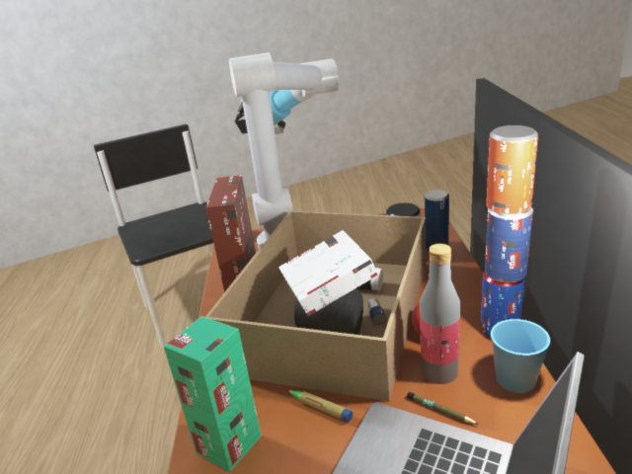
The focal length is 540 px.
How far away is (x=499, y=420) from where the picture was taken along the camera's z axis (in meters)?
0.786

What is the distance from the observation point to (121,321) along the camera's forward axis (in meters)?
2.636

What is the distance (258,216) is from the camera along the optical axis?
1.219 metres

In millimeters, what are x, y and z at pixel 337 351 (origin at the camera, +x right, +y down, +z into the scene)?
(32, 173, 822)

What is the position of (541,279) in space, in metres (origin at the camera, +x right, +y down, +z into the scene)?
(0.442, 0.084, 1.058)

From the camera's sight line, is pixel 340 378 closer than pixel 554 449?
No

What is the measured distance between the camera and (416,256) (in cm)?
101.9

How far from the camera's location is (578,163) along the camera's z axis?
86.4 centimetres

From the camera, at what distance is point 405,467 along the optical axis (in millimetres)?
717

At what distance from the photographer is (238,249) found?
110.0 centimetres

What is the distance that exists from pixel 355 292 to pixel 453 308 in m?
0.212

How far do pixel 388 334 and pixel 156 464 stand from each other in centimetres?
140.0

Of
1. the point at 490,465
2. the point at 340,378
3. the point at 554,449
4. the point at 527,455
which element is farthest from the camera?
the point at 340,378

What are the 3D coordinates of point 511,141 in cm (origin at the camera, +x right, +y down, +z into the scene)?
(27.4, -13.4, 76.0)

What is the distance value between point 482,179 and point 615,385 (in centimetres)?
62.0

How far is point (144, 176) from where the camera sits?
2479mm

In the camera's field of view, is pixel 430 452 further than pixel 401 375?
No

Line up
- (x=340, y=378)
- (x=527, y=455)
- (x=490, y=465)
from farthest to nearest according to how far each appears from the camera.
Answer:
(x=340, y=378), (x=490, y=465), (x=527, y=455)

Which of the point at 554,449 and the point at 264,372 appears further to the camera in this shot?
the point at 264,372

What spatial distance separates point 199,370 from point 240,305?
12.62 inches

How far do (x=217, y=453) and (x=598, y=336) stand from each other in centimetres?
61.8

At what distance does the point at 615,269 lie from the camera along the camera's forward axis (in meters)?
0.795

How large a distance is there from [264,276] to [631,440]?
67.7 centimetres
